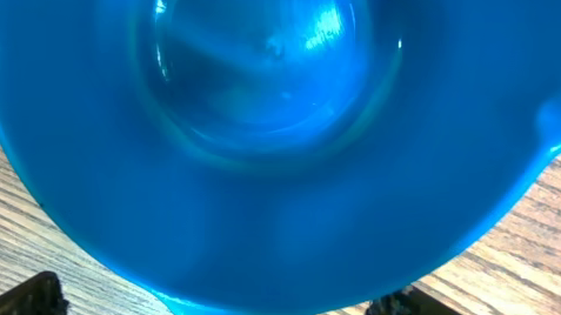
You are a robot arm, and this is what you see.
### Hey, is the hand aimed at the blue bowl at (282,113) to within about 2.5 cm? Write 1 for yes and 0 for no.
0

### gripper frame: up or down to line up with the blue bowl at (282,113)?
The gripper should go up.

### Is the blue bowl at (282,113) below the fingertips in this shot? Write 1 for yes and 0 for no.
0.

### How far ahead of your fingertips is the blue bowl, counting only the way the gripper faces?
Something like 2.9 cm.

